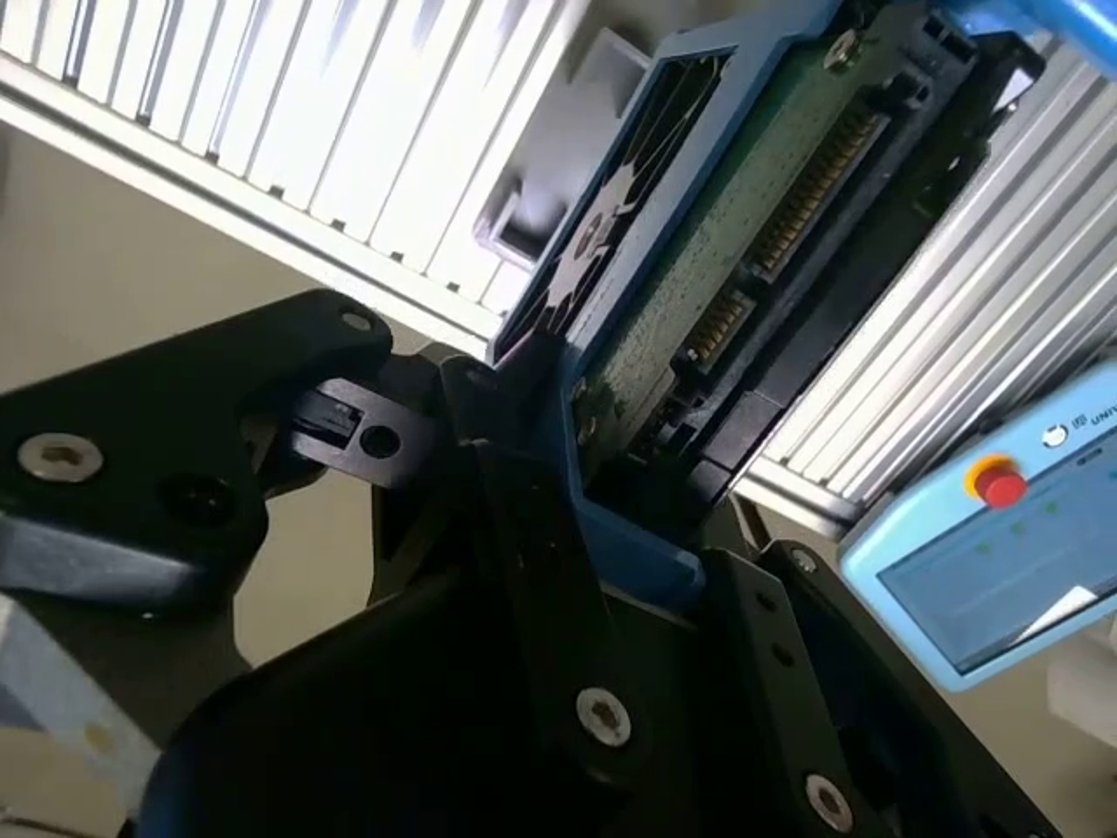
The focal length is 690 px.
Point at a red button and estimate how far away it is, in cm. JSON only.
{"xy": [999, 484], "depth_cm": 46.6}
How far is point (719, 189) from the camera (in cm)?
11.9
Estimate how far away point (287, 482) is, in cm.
10.1
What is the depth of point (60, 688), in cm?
6.1
